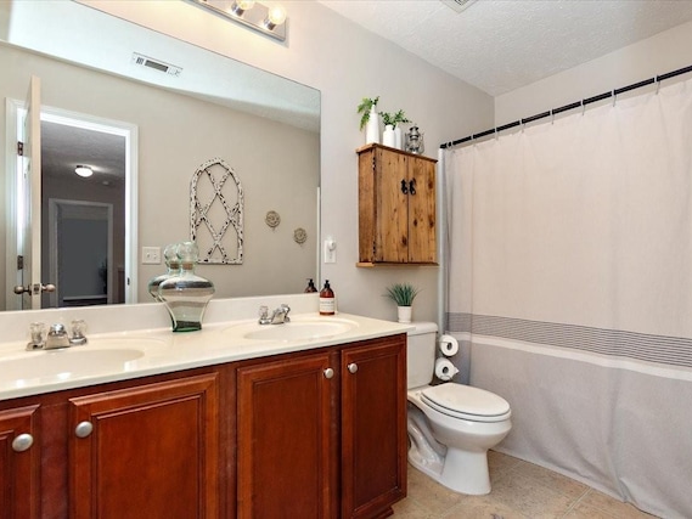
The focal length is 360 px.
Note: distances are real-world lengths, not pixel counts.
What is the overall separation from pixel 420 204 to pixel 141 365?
5.82ft

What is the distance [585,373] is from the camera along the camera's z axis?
1.92m

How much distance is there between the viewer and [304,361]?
47.4 inches

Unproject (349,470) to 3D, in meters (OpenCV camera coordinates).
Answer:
(0.01, 0.78, 1.32)

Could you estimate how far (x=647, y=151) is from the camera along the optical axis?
173 cm

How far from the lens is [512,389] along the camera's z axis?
2171mm

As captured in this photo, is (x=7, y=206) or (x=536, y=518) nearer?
(x=7, y=206)

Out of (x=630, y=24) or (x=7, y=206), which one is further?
(x=630, y=24)

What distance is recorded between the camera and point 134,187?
1387 mm

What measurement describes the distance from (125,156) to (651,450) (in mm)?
2609

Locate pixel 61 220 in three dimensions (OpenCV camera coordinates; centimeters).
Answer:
(-101, -14, 122)

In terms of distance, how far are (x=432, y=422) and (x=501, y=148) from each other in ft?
5.36

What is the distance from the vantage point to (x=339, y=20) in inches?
78.8

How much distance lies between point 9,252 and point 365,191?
5.13ft

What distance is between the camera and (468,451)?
1769 millimetres

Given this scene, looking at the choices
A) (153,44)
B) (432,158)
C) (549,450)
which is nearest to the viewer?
(153,44)

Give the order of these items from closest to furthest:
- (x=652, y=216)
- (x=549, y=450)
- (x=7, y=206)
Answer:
(x=7, y=206) → (x=652, y=216) → (x=549, y=450)

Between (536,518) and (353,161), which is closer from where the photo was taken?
(536,518)

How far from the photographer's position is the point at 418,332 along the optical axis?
82.4 inches

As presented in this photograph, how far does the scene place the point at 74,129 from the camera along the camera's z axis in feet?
4.17

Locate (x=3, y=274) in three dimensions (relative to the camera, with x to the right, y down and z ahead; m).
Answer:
(-1.15, 0.05, 1.14)

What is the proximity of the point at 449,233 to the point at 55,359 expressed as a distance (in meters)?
2.22

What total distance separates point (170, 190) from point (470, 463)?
1.88 metres
